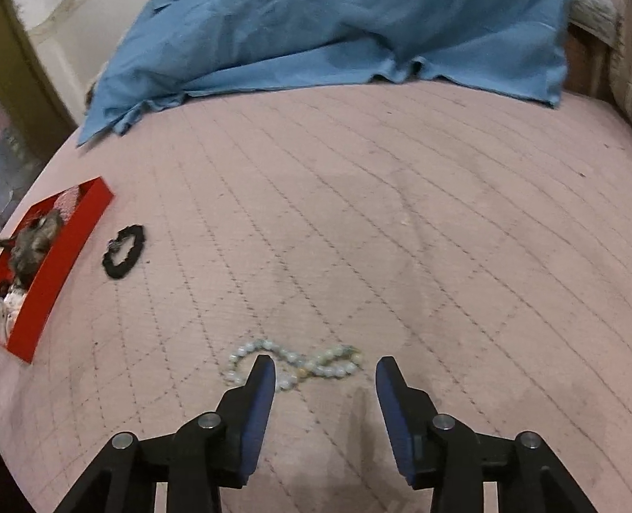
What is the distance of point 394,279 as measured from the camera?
6.88 inches

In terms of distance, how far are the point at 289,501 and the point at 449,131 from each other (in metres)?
0.320

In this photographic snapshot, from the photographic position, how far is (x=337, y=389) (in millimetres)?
142

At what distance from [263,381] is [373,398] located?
0.216 ft

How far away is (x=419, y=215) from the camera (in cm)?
20.1

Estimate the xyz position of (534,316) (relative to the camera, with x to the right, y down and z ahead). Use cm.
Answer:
(12.6, 3.2, 13.8)

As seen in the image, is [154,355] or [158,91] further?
[158,91]

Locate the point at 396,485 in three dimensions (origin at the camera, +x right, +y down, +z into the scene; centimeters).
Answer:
(3.7, 10.4, 10.5)

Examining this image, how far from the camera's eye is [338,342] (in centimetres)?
15.8

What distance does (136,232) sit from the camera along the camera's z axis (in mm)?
254

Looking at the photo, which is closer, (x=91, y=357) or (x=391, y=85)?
(x=91, y=357)

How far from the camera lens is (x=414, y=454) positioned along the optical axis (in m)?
0.062

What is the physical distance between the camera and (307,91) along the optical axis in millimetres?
375

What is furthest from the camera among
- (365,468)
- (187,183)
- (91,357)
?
(187,183)

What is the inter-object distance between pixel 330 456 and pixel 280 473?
2.7cm

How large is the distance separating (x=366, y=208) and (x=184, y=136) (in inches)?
11.95

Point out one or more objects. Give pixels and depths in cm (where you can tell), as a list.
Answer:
- bed [427,241]: 18.6 cm
- scrunchie [124,251]: 24.7 cm
- bead strand [295,363]
- jewelry tray [57,283]

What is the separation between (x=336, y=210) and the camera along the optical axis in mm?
220
